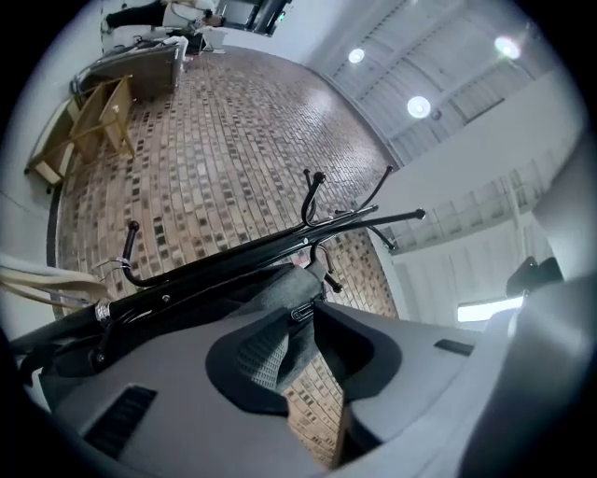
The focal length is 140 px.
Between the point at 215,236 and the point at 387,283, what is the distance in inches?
60.84

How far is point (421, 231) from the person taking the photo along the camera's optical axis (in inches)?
48.66

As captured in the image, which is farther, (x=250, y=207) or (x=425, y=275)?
(x=425, y=275)

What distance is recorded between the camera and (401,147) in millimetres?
2970

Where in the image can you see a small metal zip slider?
(301, 314)

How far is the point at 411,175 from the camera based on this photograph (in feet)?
2.906

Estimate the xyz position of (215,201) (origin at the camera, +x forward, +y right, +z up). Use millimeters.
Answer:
(714, -481, 206)

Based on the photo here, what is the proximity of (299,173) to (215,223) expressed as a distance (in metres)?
0.757

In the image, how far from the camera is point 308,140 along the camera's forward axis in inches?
51.46

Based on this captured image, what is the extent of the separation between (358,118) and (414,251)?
353.1cm

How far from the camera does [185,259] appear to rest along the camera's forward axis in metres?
0.571

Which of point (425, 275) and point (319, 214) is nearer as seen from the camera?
point (319, 214)

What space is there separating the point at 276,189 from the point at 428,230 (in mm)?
1543

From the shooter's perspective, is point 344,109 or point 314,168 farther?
point 344,109

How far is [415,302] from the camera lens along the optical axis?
4.452 ft

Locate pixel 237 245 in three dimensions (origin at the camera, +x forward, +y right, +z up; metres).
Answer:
(0.717, -0.336, -0.041)

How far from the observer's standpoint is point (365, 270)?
114.5 centimetres

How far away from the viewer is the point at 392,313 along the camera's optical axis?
1193 millimetres
